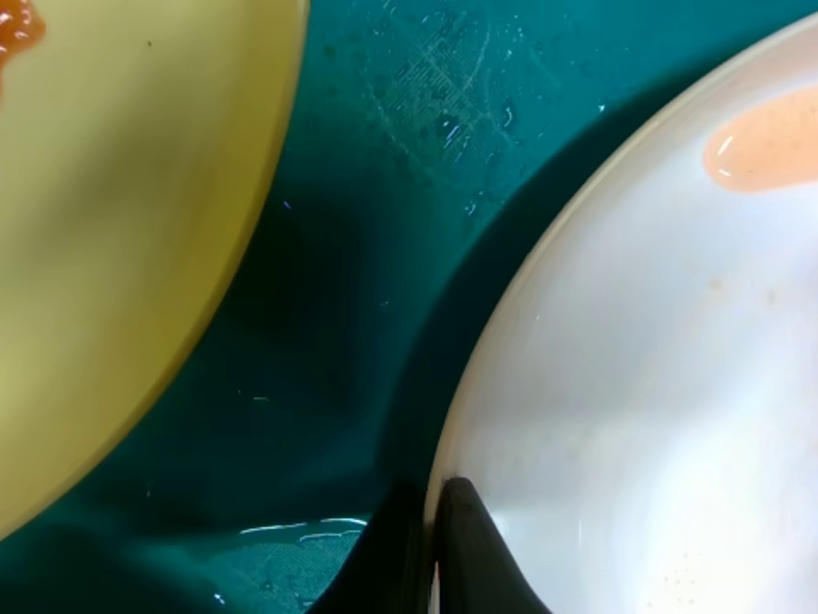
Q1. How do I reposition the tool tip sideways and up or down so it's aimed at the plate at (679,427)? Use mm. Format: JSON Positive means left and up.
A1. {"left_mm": -48, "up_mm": 6}

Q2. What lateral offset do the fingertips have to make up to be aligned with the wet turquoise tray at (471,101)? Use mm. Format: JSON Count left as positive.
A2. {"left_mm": -7}

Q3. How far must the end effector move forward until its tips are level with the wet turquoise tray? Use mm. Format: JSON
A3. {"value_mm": 24}

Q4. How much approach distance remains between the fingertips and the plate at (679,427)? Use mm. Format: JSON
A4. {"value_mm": 14}

